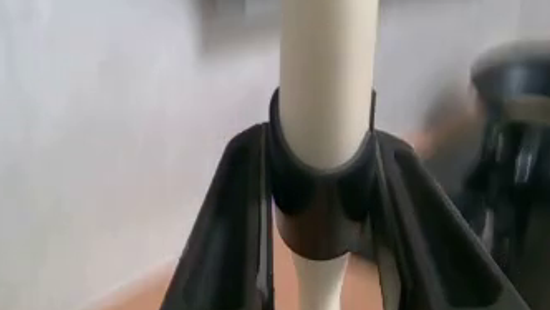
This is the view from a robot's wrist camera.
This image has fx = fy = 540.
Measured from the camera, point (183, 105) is 782mm away.
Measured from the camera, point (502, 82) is 955mm away.
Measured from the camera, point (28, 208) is 649mm away.
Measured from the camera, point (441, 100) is 1033mm away.
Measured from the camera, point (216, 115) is 833mm away.
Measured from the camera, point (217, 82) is 819mm away.
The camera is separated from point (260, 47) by 868mm.
